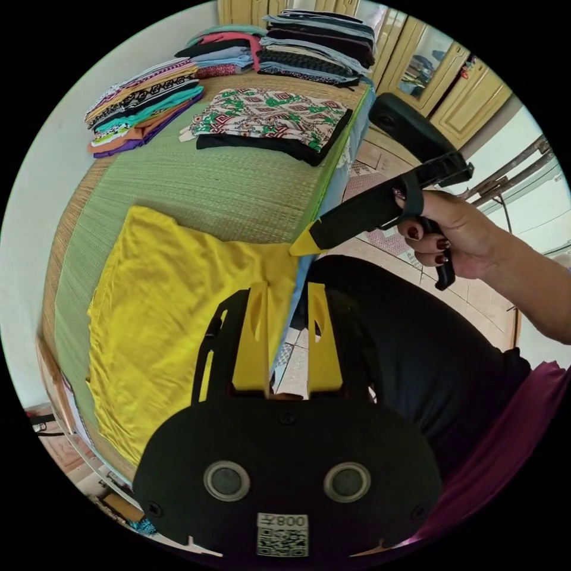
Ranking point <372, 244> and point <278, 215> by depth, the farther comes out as point <372, 244>.
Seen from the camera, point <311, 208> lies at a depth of 33.2 centimeters.
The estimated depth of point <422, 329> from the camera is 22.6 centimeters.
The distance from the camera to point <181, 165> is 35.1 centimeters.
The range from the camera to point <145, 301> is 29.6 centimeters.
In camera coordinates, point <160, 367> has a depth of 29.2 centimeters.
